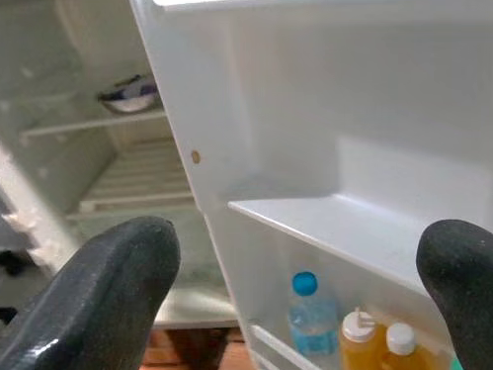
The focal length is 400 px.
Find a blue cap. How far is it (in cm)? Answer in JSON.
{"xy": [305, 283], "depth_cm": 49.0}
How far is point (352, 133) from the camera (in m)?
0.365
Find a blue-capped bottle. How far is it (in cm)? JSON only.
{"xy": [314, 324], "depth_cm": 51.5}
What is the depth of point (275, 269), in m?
0.552
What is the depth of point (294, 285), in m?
0.497
